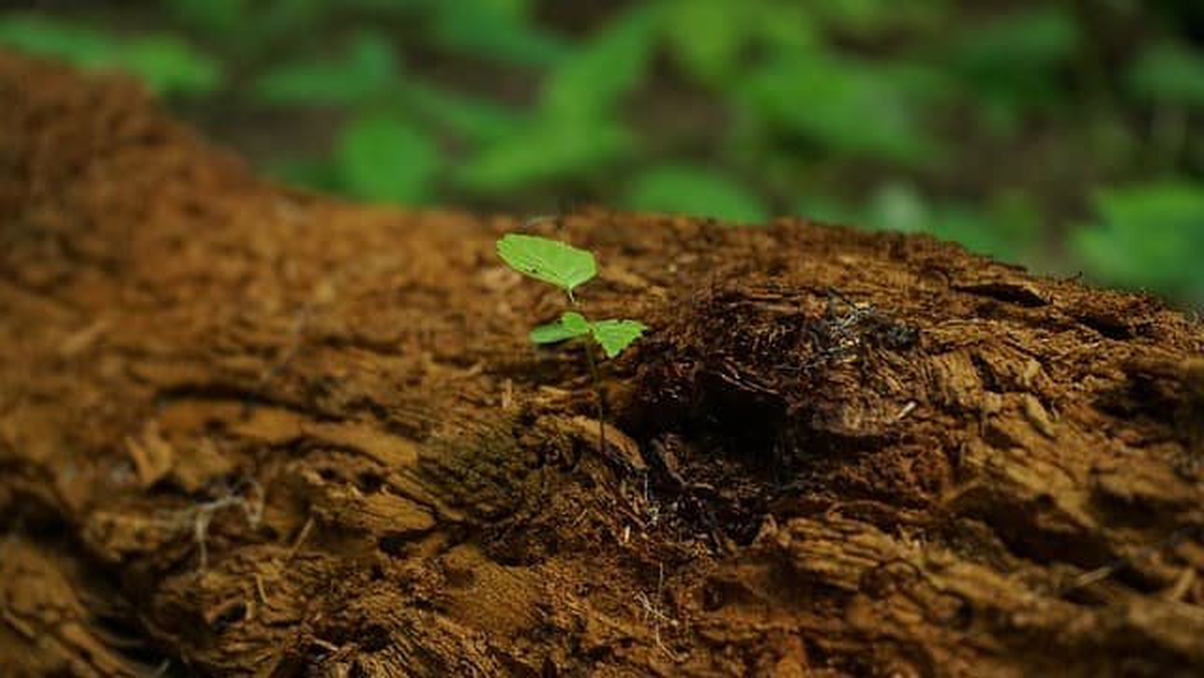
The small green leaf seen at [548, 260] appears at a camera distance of 454 millimeters.
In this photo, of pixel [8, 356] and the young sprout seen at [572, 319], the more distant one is pixel [8, 356].
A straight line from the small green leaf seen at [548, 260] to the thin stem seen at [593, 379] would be 37 millimeters long.
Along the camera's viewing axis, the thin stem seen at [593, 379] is 476 millimeters out.
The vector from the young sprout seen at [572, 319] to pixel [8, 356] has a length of 241 millimeters.
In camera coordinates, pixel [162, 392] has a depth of 574 millimeters.
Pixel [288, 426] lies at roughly 539 millimeters from the camera.
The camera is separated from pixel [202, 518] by 522 millimeters.
